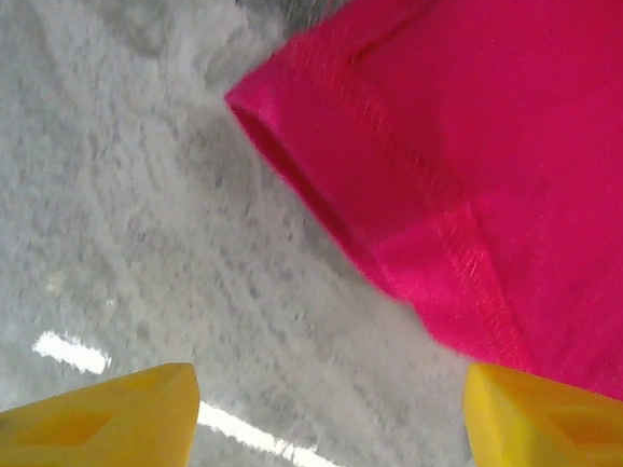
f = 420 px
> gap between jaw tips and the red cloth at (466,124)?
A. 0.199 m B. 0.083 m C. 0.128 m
B
